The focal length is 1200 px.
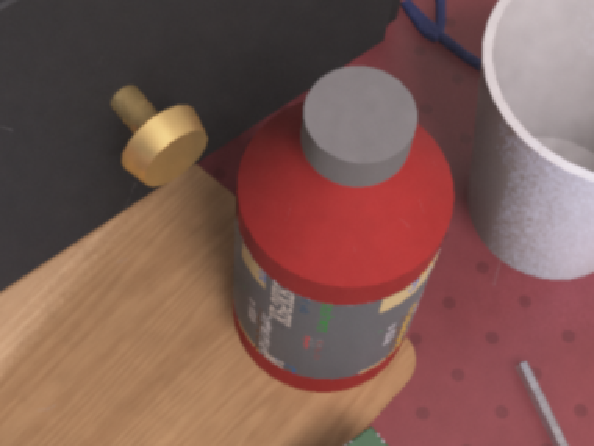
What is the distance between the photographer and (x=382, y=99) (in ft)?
1.056

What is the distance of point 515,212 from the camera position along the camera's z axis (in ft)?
1.355

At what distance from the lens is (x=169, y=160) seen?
363 millimetres

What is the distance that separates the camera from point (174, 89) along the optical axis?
1.290 ft

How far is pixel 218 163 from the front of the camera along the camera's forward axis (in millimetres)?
468

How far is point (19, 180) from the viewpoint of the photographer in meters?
0.370

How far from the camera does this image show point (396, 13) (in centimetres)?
49.6

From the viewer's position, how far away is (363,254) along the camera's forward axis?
1.108 feet

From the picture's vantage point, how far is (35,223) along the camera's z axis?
1.308ft

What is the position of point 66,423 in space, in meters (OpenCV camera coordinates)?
(-0.080, 0.070, 0.416)
